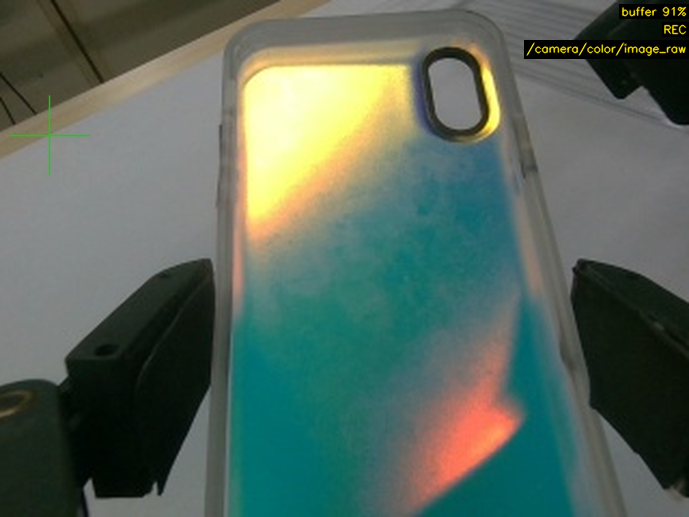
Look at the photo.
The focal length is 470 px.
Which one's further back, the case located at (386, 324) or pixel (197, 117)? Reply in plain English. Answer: Pixel (197, 117) is more distant.
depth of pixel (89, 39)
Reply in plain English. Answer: 1251 millimetres, roughly.
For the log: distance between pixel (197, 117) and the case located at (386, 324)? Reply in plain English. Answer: Around 279 millimetres.
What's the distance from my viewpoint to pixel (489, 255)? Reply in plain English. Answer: I'd say 89 millimetres.
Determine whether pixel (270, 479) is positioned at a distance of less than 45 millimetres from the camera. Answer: No.
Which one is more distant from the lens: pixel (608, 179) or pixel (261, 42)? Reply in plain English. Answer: I'd go with pixel (608, 179).
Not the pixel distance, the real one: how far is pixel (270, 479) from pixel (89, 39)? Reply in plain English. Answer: Best guess: 1496 millimetres.
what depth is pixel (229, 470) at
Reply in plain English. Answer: Close to 74 millimetres.
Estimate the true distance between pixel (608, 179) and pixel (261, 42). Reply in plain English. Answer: I get 185 millimetres.
